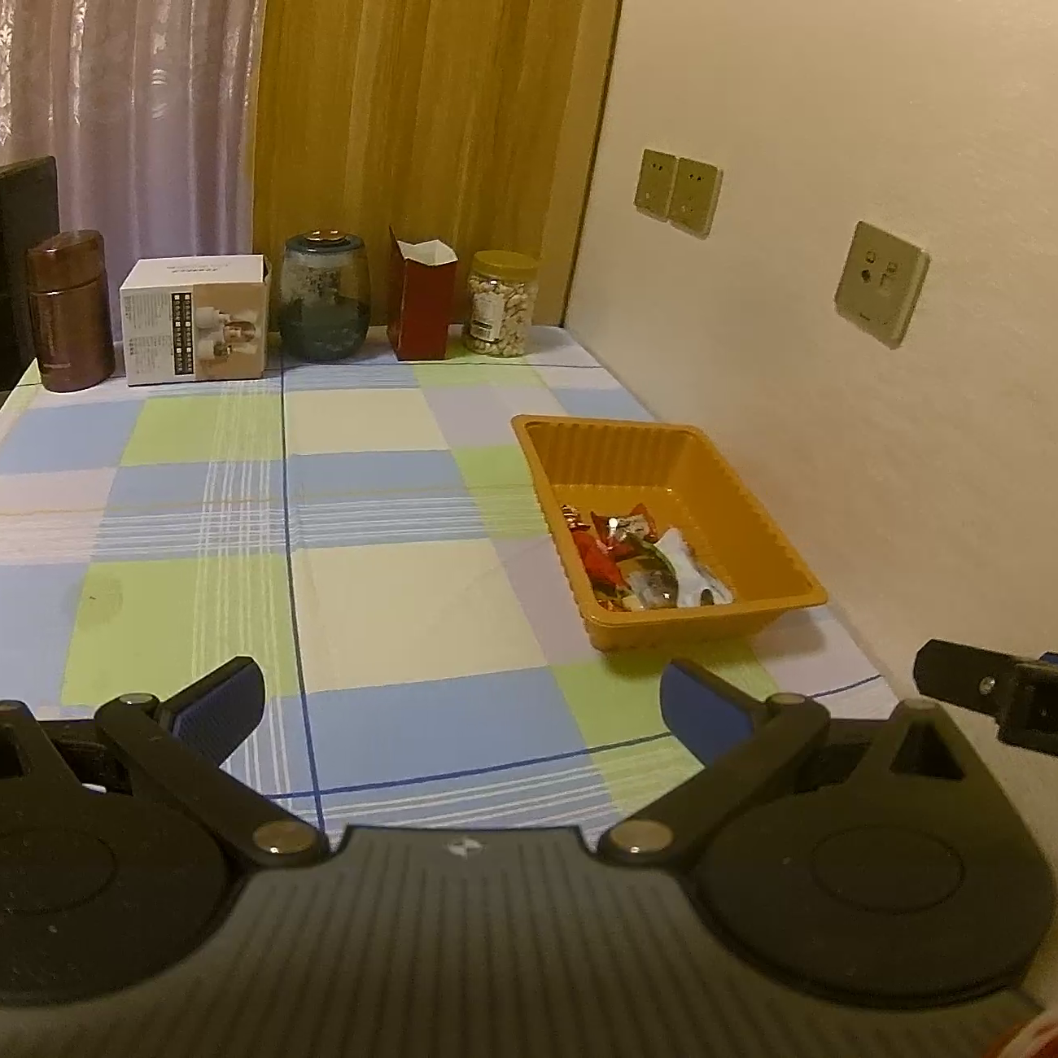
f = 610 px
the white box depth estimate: 658 millimetres
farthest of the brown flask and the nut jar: the nut jar
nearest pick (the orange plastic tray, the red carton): the orange plastic tray
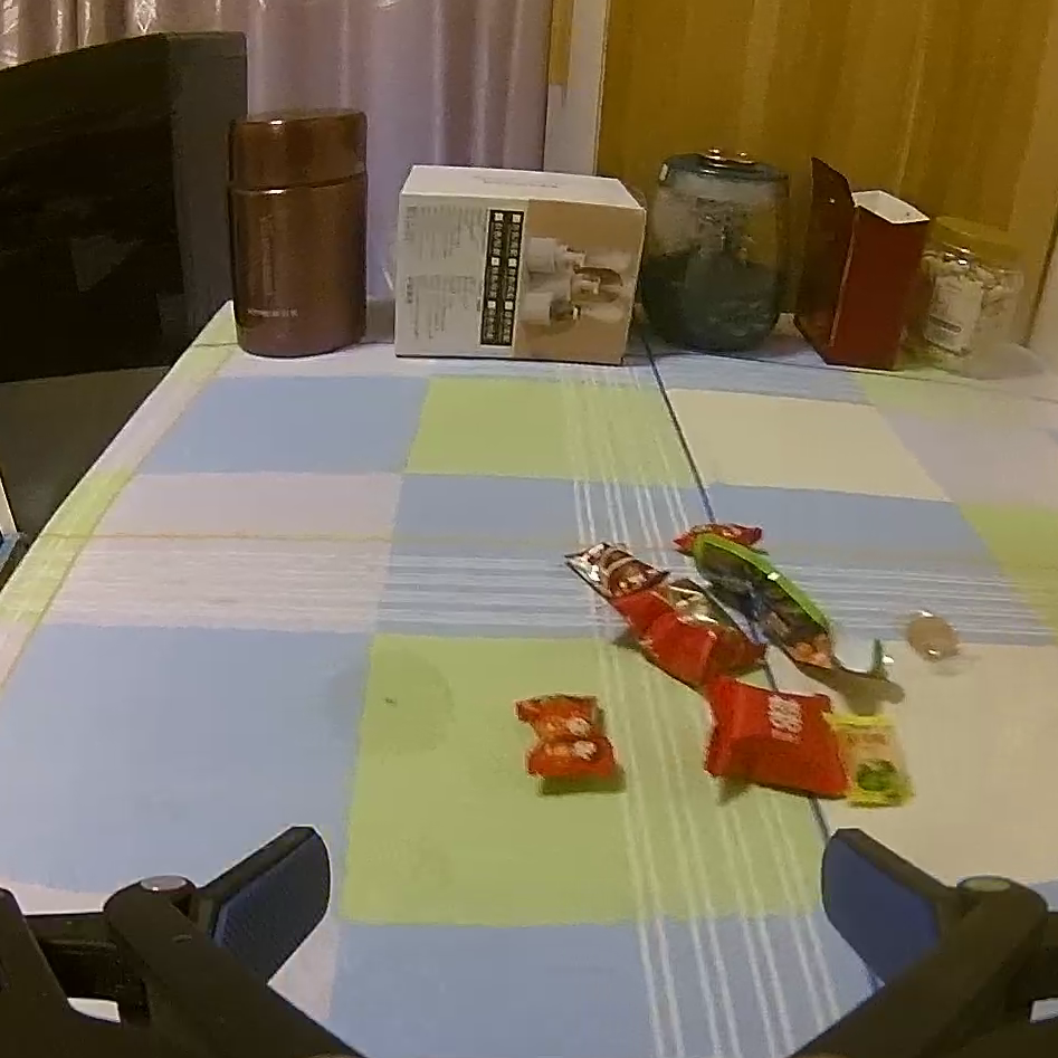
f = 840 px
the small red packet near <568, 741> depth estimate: 305 millimetres
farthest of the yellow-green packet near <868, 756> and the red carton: the red carton
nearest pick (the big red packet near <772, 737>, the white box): the big red packet
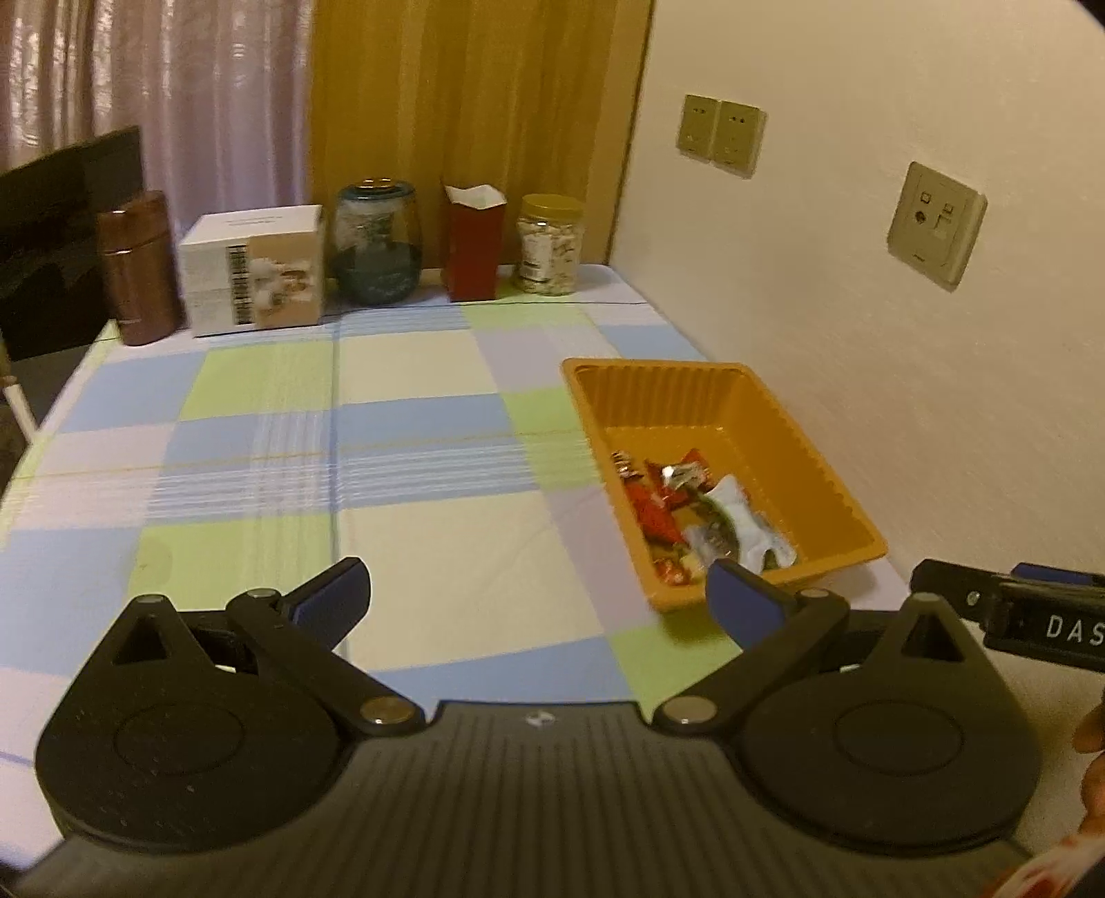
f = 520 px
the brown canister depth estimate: 483 millimetres
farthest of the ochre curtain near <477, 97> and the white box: the ochre curtain
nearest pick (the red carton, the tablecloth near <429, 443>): the tablecloth
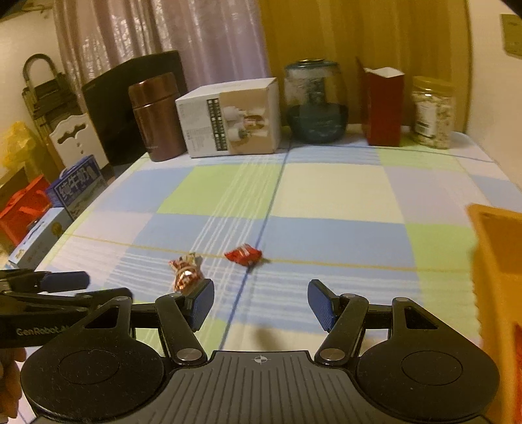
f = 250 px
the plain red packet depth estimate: 243 millimetres
